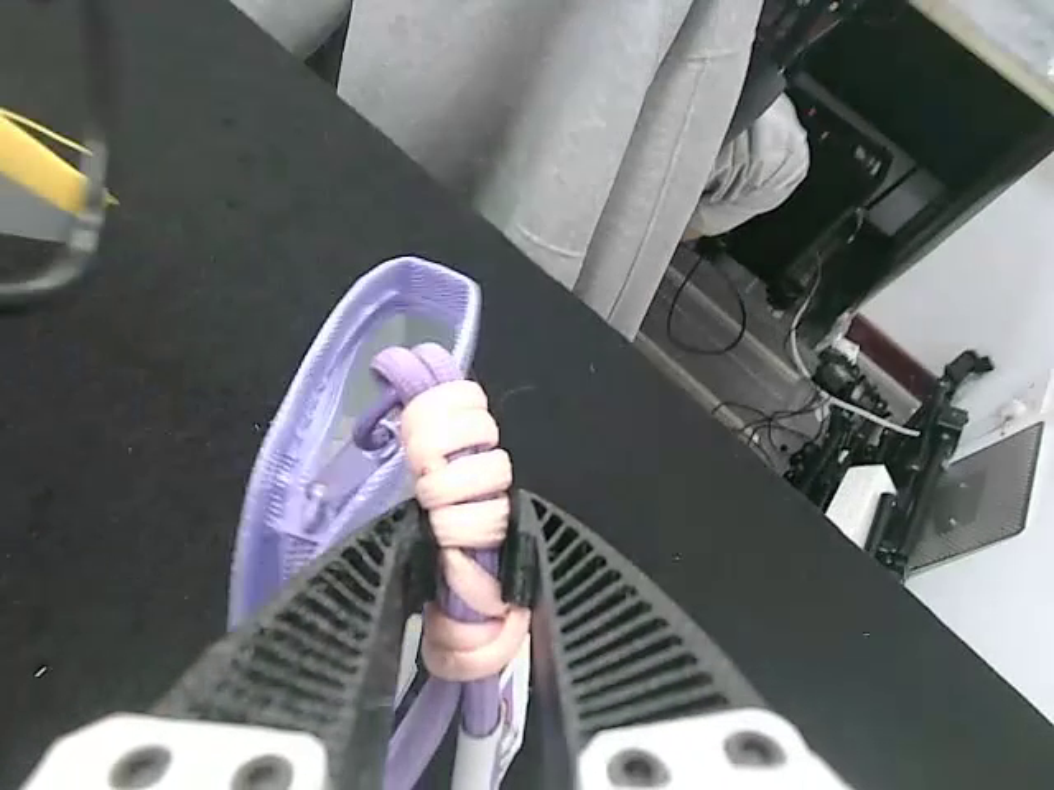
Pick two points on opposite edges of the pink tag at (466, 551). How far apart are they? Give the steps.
True size ≈ 5.3 cm
Opposite edges: (449, 382), (480, 676)
Apparent size = sqrt((480 - 449)^2 + (676 - 382)^2) = 296 px
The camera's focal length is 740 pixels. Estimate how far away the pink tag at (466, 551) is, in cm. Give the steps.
Distance = focal length * true size / apparent size = 740 * 5.3 / 296 = 13.2 cm
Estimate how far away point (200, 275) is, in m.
0.413
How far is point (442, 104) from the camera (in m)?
0.597
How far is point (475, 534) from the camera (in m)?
0.129
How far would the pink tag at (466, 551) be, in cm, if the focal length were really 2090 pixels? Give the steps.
Distance = focal length * true size / apparent size = 2090 * 5.3 / 296 = 37.4 cm
